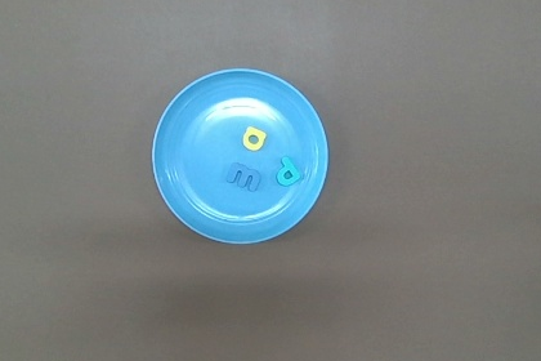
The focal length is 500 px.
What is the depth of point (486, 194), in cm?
60.5
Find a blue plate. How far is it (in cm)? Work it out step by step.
Pixel: (202, 195)
Endpoints: (152, 156), (329, 156)
Span in pixels = 329 - 152 = 177 px
True span ≈ 19.8 cm
Distance from the camera = focal length × true span / span in pixels = 500 × 19.8 / 177 = 55.9 cm
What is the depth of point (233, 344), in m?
0.620
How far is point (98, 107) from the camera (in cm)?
57.0
